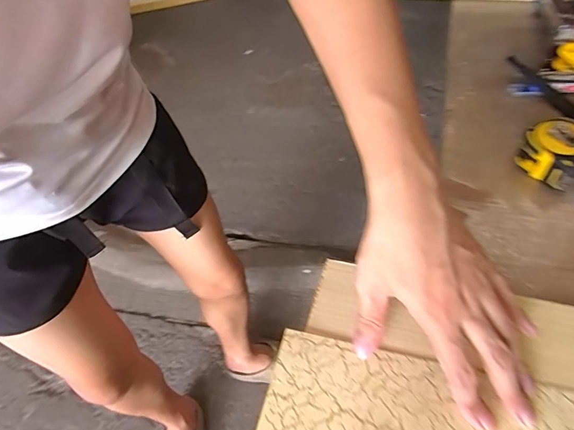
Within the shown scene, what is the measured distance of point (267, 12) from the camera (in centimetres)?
222.7

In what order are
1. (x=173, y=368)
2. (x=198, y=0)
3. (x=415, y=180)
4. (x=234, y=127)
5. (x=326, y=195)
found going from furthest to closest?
(x=198, y=0) → (x=234, y=127) → (x=326, y=195) → (x=173, y=368) → (x=415, y=180)

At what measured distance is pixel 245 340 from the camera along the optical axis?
0.954 metres

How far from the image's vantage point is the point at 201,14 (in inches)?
86.58

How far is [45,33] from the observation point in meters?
0.233

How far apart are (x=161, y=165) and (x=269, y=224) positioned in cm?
81.8

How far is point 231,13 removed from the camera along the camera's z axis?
2.218 metres

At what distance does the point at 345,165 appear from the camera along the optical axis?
53.77 inches

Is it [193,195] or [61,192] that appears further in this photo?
[193,195]

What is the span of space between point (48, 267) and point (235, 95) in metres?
1.436

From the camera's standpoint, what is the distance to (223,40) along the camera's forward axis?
2161 mm

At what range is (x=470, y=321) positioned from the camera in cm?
25.4

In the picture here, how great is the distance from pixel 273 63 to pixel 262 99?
418mm

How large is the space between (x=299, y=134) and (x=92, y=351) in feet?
3.690

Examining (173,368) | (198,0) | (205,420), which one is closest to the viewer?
(205,420)

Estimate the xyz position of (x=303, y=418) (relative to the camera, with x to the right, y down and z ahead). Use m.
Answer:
(0.012, 0.146, 0.280)

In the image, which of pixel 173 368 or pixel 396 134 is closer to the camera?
pixel 396 134

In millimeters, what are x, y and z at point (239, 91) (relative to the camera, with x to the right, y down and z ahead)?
(-212, -564, 1811)

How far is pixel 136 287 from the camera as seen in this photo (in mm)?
1222

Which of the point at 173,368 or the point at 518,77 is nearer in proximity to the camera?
the point at 518,77

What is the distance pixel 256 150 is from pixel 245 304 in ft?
2.724

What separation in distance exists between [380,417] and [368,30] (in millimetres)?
273

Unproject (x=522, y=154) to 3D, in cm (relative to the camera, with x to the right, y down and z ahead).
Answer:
(23.7, -6.1, 37.6)
